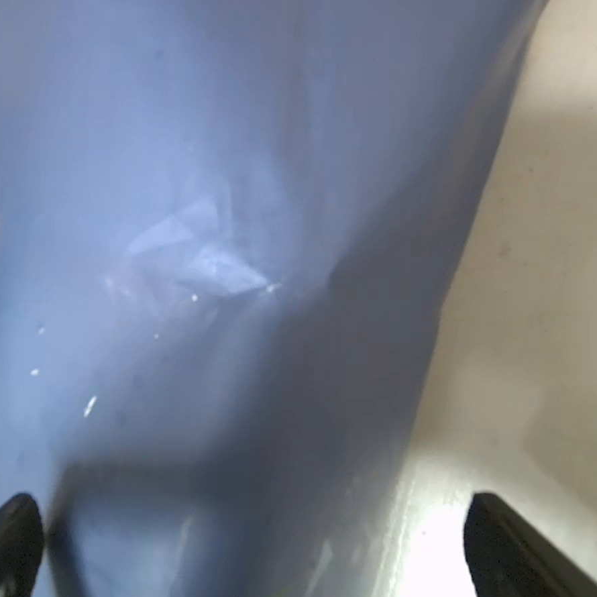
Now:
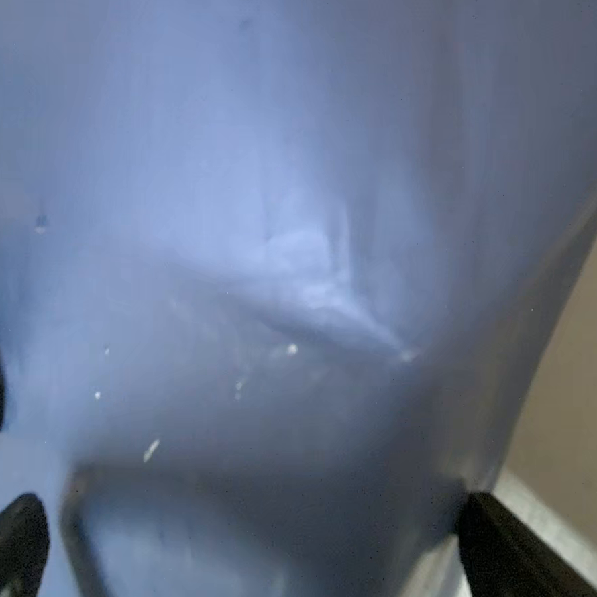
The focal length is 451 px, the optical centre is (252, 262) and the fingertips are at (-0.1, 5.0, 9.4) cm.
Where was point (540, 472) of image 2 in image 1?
[465, 439]
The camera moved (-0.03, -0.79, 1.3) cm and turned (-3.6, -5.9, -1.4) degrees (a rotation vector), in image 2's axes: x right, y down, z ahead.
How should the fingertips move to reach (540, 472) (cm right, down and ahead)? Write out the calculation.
Match in image 1: (465, 439)
Lens distortion: small
Corrected for the turn = (465, 439) rotated by (3.6, 5.9, 1.4) degrees = (515, 422)
Shift in y = 422 - 472 = -50 px
Pixels from centre = 422 - 262 = 160 px
Depth = (focal length × move down - pixels from centre × move ahead) / shift = (451 × (-0.79) - 160 × 1.3) / (-50) = (-356.29 - 208) / (-50) = -564.29 / (-50) = 11.3 cm
Right of the camera ≈ 7.2 cm
Down from the camera ≈ 4.9 cm
Offset = (right, down, depth) - fingertips = (7.2, 4.9, 11.3) - (-0.1, 5.0, 9.4) = (7.3, -0.1, 1.9) cm
Would closing now pinch that exact spot? no
